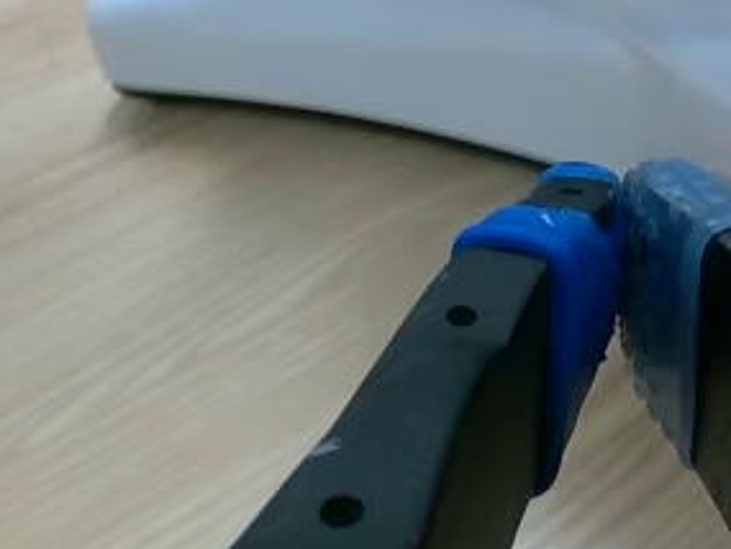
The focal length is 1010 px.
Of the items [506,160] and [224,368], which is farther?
[506,160]

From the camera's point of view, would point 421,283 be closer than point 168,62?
Yes

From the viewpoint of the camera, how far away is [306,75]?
333 mm

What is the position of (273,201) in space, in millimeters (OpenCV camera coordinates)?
(-29, -24, 334)

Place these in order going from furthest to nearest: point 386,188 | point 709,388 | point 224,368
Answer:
point 386,188
point 224,368
point 709,388

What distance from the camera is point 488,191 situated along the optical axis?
320 millimetres

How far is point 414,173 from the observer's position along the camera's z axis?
333 mm

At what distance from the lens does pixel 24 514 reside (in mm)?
262

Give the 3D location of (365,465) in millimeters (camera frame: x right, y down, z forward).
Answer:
(0, 14, 76)

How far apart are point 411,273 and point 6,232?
0.136 metres

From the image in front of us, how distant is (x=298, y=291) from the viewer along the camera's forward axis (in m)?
0.301

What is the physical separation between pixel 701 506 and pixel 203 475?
12.0 centimetres

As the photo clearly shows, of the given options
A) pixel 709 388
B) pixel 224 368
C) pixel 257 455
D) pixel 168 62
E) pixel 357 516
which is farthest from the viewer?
pixel 168 62

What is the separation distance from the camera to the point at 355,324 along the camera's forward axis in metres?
0.288

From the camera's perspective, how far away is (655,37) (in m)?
0.253

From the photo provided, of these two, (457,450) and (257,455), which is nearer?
(457,450)

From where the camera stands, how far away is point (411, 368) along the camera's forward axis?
8.6cm

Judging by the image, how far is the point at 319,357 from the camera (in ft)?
0.923

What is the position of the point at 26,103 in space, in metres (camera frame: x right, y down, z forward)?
(-0.126, -0.065, 0.402)

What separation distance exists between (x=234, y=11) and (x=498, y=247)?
9.87 inches

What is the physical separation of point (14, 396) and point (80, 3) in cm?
22.6

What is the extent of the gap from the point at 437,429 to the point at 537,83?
219 mm
